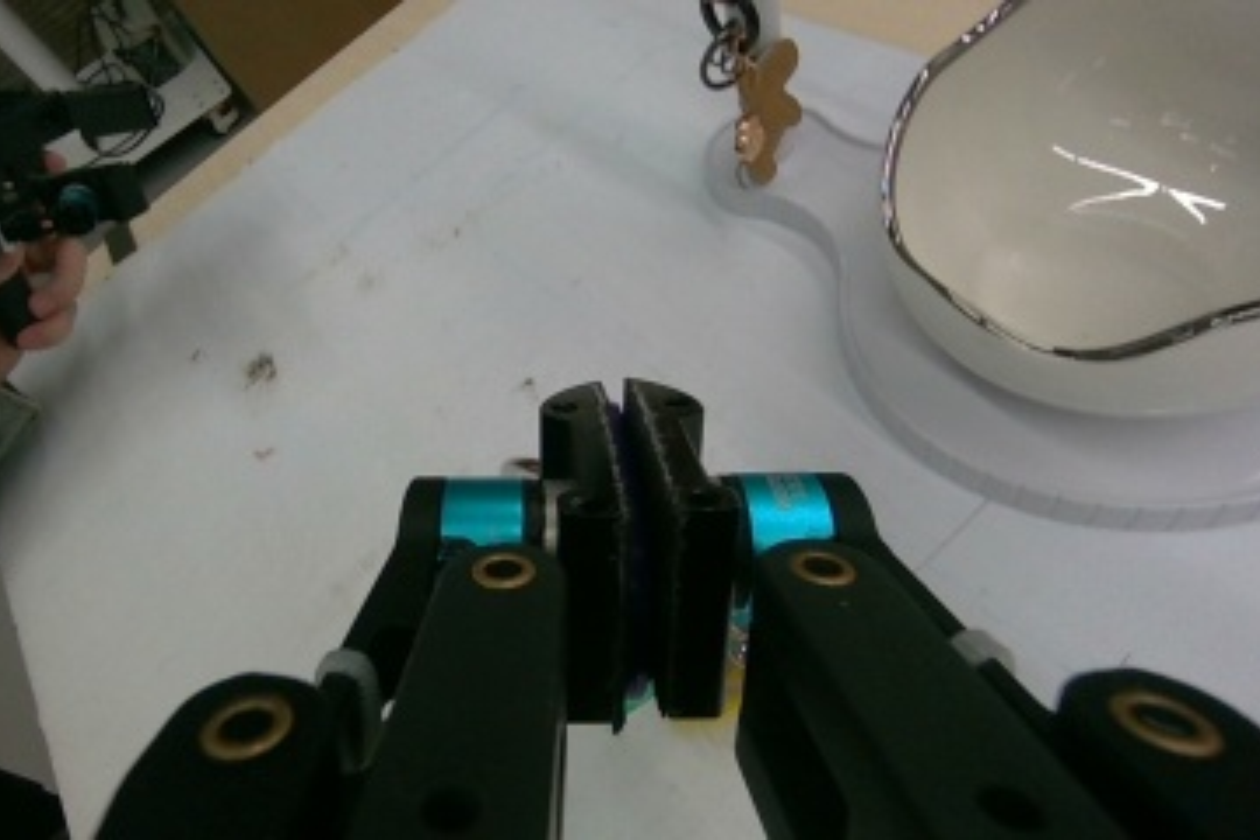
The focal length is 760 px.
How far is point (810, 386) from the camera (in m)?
0.291
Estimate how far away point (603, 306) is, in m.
0.346
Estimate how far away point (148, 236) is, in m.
0.542
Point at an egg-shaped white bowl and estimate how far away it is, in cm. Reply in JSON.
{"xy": [1079, 180], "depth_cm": 25.8}
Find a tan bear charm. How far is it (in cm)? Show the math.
Location: (768, 106)
Endpoints: (768, 47), (768, 180)
Size in pixels = 180 - 47 = 133 px
Actual size ~ 5.5 cm
Distance from the camera = focal length * actual size / size in pixels = 760 * 5.5 / 133 = 31.4 cm
